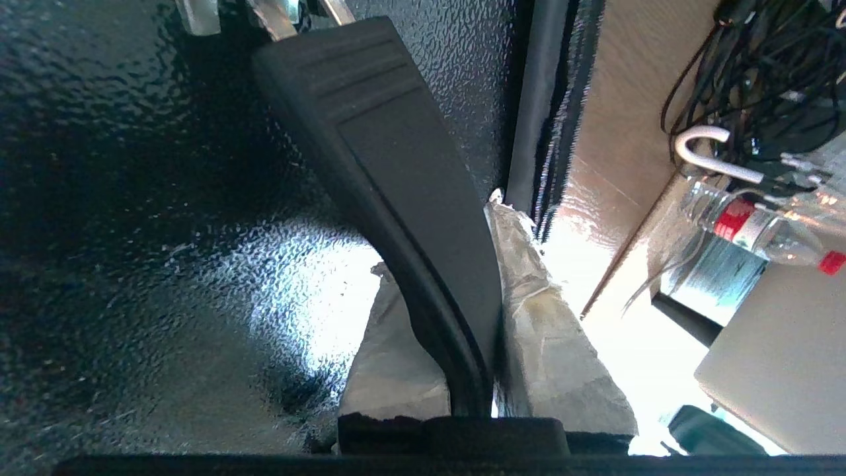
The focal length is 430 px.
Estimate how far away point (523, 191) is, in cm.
39.8
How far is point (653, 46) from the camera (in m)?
0.443
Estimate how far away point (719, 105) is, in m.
0.554
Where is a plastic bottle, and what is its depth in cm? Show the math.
Pixel: (768, 235)
Edges: (753, 253), (772, 211)
Size in the image = sqrt((772 - 753)**2 + (253 - 211)**2) = 46 px
Physical size ~ 6.2 cm
Distance = focal length * physical size / size in the image = 430 * 6.2 / 46 = 58.0 cm
